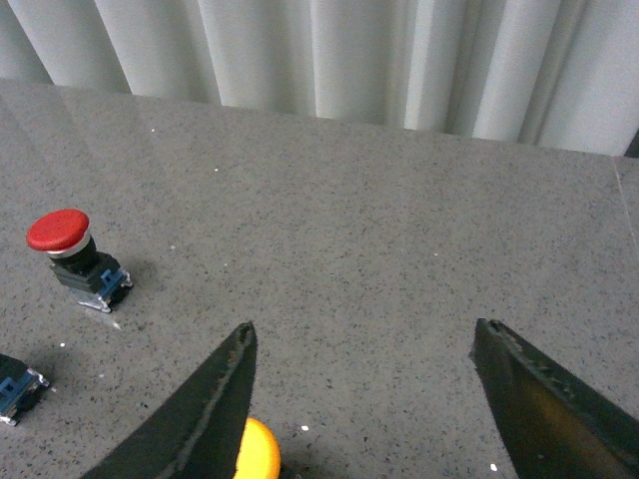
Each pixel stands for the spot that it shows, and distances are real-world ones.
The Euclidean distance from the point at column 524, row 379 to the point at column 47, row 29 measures 74.3 cm.
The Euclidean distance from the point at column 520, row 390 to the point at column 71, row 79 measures 75.6 cm.
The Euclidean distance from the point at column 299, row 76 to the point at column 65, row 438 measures 46.7 cm.
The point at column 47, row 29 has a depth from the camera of 57.4 cm.
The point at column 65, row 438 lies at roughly 24.3 cm from the camera.
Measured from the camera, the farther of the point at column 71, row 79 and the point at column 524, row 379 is the point at column 71, row 79.
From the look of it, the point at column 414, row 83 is 46.3 cm from the camera.
